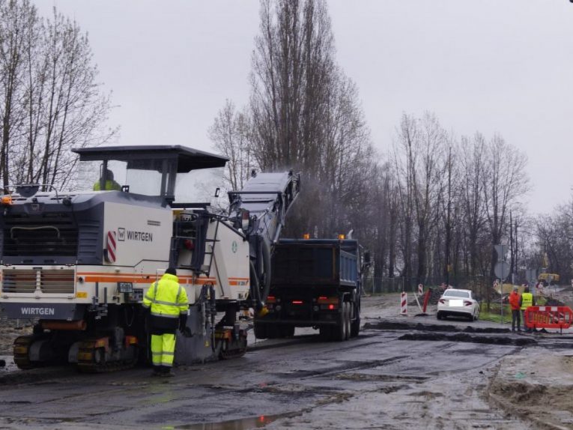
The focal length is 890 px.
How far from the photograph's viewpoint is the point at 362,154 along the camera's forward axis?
53.9 metres

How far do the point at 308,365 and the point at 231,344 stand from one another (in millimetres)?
2073

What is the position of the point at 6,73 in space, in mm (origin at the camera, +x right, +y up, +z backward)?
(-8779, 4449, -28008)

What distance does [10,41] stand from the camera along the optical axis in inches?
1120

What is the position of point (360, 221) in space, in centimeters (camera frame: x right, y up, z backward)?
(563, -48, -6742)

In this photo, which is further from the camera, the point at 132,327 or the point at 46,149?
the point at 46,149

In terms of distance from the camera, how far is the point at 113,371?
1448 cm

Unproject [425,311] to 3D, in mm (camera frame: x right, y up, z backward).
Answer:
(6954, -4830, -44527)

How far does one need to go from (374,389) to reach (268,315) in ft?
37.7

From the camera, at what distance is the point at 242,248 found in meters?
17.6

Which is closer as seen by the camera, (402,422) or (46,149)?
(402,422)

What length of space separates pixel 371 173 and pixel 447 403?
55994mm

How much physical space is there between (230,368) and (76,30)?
59.2 ft

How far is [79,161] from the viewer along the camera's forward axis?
16480 mm

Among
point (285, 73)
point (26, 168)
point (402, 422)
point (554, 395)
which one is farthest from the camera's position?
point (285, 73)

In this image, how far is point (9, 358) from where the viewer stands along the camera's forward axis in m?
17.3

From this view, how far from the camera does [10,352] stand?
19.0 meters

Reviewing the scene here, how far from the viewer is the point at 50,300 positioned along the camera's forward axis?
13405 millimetres

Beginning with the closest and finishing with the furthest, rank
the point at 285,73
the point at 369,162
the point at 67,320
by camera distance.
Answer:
1. the point at 67,320
2. the point at 285,73
3. the point at 369,162

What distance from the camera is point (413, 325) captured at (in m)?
30.3

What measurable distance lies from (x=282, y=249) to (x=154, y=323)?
954 cm

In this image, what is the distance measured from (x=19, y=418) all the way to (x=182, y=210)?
697 centimetres

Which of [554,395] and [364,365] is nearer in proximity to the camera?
[554,395]
